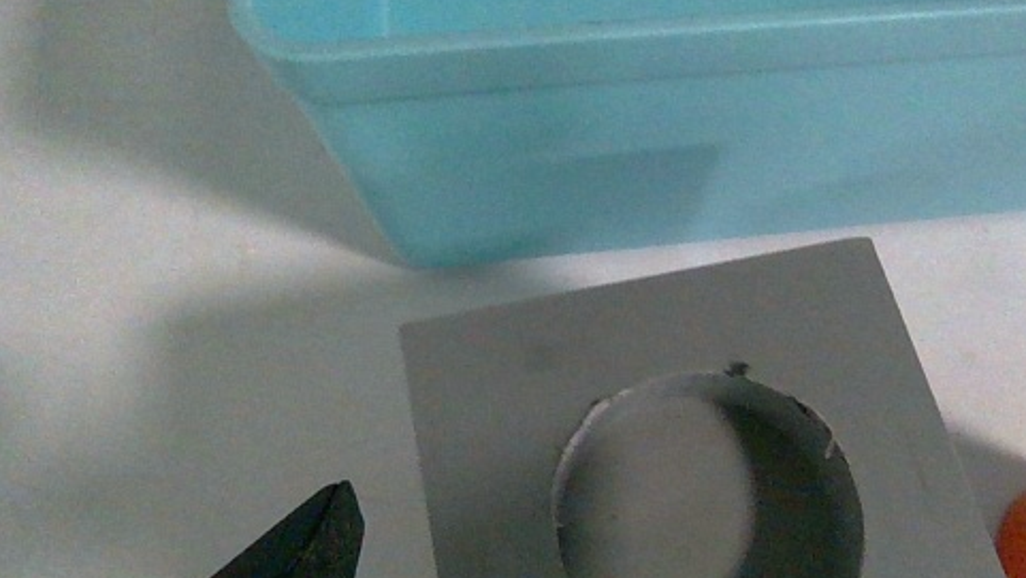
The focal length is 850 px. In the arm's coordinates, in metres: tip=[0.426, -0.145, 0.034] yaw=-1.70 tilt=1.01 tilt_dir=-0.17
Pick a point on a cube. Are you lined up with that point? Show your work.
Cube: at (711, 525)
Spot straight below the gripper: (643, 564)
Gap right in the image ~ 0.012 m
Gap up in the image ~ 0.008 m
Image right, in the arm's axes = (cos(yaw), sin(yaw)) = (cos(-1.70), sin(-1.70)) = (-0.129, -0.992)
Image up, in the arm's axes = (-sin(yaw), cos(yaw)) = (0.992, -0.129)
Move = gap right * image right + gap up * image up = 0.012 * (-0.129, -0.992) + 0.008 * (0.992, -0.129) = (0.006, -0.013) m
New position = tip + move = (0.426, -0.145) + (0.006, -0.013) = (0.432, -0.158) m
Distance to move = sqrt(0.006**2 + (-0.013)**2) = 0.014 m
Lined up (within 0.02 m)? 0.014 < 0.02, so yes
